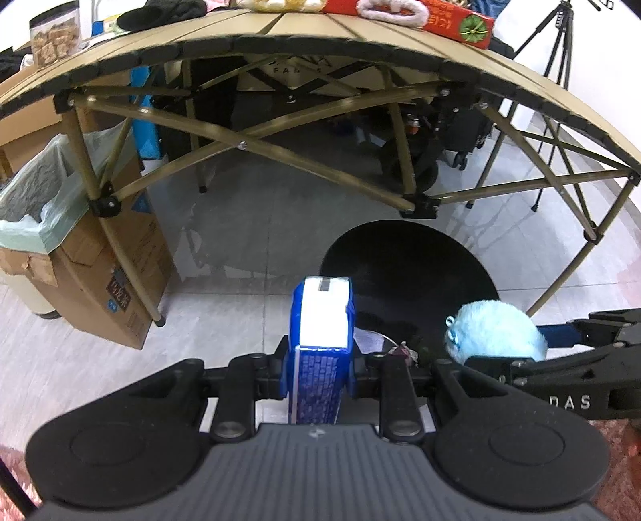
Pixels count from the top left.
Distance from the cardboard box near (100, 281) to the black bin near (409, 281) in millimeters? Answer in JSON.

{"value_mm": 468}

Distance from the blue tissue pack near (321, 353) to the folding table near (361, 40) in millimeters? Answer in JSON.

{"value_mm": 164}

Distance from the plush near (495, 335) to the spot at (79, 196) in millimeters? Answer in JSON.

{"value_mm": 452}

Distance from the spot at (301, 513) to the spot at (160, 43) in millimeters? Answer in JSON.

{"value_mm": 225}

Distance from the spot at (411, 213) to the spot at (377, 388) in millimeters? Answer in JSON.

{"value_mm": 275}

